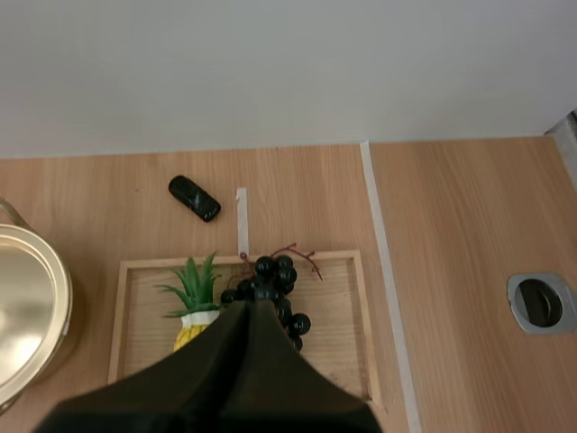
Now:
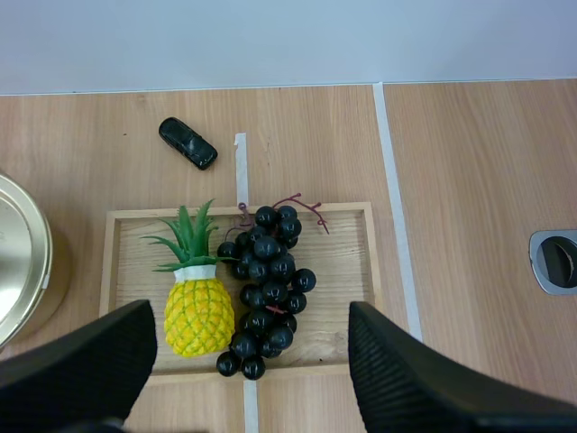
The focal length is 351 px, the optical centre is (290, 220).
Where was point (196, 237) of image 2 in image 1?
[201, 286]
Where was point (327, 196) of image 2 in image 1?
[320, 245]
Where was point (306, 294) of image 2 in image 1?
[301, 337]
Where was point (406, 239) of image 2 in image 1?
[393, 283]
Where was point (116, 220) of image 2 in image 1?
[128, 269]
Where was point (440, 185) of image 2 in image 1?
[423, 233]
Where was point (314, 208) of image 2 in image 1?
[308, 257]
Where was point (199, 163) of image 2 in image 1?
[204, 216]
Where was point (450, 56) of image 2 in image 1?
[426, 119]
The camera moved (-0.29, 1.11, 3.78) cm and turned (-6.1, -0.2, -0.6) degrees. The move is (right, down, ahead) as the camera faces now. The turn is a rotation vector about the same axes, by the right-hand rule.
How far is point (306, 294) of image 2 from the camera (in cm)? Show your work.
Match in image 1: (301, 337)
Lens distortion: small
With the camera's turn undone = (301, 337) rotated by (6.1, 0.2, 0.6) degrees = (301, 297)
Parallax in x = 301 - 306 = -5 px, too small to triangulate
Depth: about 34.3 cm
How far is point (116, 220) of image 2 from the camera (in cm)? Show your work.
Match in image 1: (128, 269)
Lens distortion: small
With the camera's turn undone = (128, 269) rotated by (6.1, 0.2, 0.6) degrees = (131, 230)
Parallax in x = 131 - 116 = 15 px
Pixels from centre = 131 - 290 = -159 px
Depth = (focal length * move right - pixels from centre * move ahead) / parallax = (351 * (-0.29) - (-159) * 3.78) / 15 = (-101.79 - (-601.02)) / 15 = 499.23 / 15 = 33.3 cm
